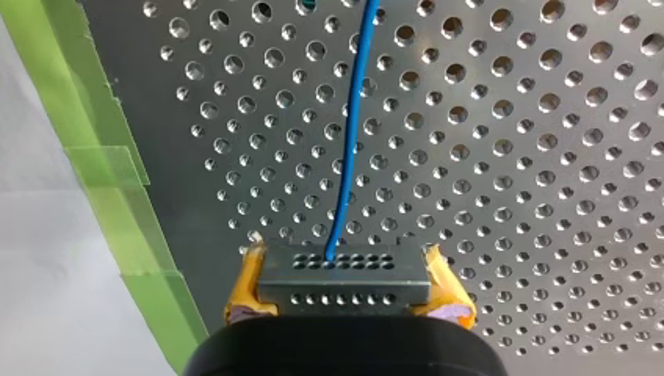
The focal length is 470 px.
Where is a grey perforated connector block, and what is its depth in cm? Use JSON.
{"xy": [375, 282], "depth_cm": 11.0}
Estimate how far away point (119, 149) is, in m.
0.26
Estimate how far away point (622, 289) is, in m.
0.27
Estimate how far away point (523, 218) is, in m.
0.25
